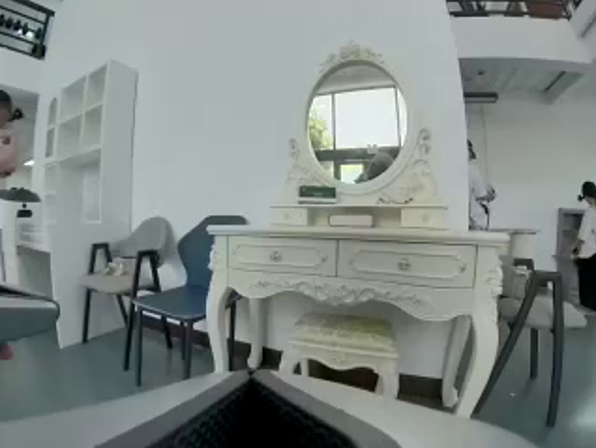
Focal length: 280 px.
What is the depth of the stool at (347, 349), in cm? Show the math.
Real span ≈ 33.1 cm
Edges: (291, 336), (396, 361)
Span in the image = √((396 − 291)² + (361 − 336)²) = 108 px
Distance = focal length × real span / span in the image = 280 × 33.1 / 108 = 85.8 cm
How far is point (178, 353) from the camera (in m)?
1.54
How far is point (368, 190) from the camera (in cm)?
112.8
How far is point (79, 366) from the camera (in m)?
1.29
